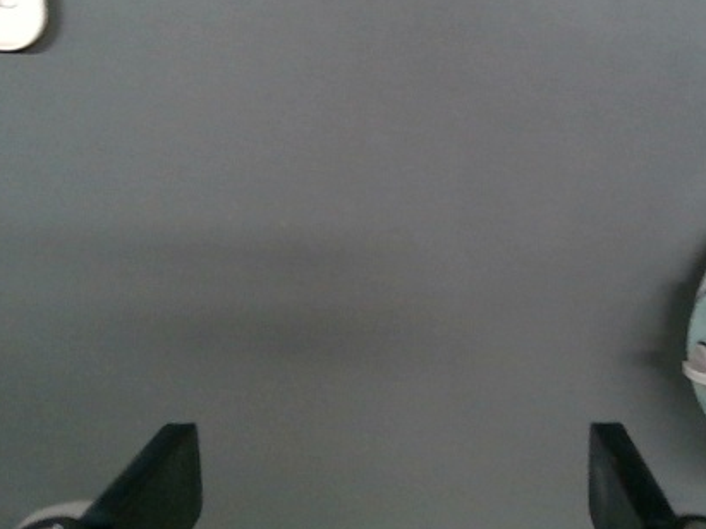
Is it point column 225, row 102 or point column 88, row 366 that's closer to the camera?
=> point column 225, row 102
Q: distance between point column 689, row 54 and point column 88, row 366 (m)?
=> about 0.610 m
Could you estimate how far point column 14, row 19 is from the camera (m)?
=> about 0.581 m
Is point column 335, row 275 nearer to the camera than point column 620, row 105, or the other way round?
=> point column 620, row 105
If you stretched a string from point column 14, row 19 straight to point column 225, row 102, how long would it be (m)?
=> about 0.193 m
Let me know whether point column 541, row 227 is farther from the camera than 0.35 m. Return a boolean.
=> true
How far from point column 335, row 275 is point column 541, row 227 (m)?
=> about 0.187 m
